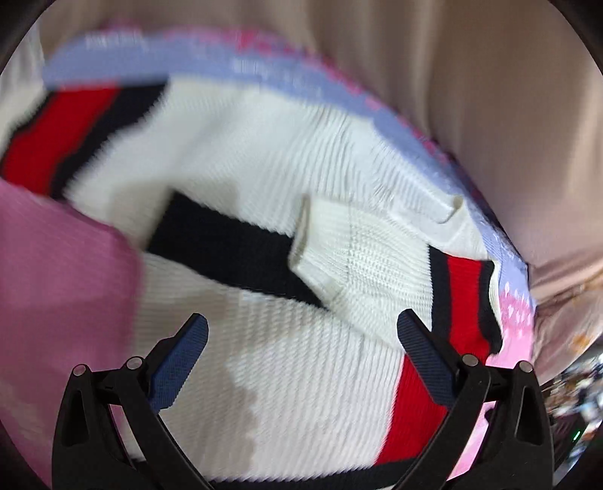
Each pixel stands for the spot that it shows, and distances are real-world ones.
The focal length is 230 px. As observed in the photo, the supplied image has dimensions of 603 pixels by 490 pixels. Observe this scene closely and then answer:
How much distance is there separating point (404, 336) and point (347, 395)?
0.092 m

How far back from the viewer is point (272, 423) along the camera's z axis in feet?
0.415

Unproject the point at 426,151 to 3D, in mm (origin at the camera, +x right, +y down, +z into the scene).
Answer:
(237, -176, 363)

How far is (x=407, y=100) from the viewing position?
307 millimetres

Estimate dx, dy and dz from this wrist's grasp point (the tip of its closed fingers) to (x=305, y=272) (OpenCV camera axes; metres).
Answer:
(0.004, -0.016, 0.037)

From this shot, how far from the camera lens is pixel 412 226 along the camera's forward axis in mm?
237

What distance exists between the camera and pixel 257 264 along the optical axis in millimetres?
159

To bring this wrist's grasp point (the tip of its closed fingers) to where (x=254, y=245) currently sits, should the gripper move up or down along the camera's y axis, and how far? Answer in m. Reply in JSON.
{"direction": "up", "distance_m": 0.035}

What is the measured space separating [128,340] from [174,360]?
7.1cm

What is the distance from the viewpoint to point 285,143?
0.631ft

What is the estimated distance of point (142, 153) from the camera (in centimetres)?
13.9

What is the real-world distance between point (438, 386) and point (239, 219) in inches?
6.09

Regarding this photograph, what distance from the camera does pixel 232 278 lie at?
14.9 cm

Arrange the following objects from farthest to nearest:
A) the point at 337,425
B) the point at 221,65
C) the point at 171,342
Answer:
the point at 221,65
the point at 337,425
the point at 171,342

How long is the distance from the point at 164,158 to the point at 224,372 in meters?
0.158

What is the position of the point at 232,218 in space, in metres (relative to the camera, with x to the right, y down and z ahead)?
(-0.048, -0.020, 0.160)

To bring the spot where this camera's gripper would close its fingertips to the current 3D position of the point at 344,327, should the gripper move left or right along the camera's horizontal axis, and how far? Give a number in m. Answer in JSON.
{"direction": "right", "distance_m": 0.035}

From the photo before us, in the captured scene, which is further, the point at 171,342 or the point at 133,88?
the point at 133,88

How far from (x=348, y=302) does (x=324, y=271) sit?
3.1 centimetres

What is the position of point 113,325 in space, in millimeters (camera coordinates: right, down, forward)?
(-118, 50, 105)

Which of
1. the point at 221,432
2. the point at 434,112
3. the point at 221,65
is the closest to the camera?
the point at 221,432

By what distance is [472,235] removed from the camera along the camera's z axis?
0.907ft

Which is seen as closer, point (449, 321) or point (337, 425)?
point (337, 425)

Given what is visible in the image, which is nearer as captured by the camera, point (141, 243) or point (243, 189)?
point (141, 243)

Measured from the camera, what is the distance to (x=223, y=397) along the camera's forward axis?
0.400ft

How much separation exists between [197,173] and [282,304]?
0.113 meters

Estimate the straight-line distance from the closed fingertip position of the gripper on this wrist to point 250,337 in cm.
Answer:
4.3
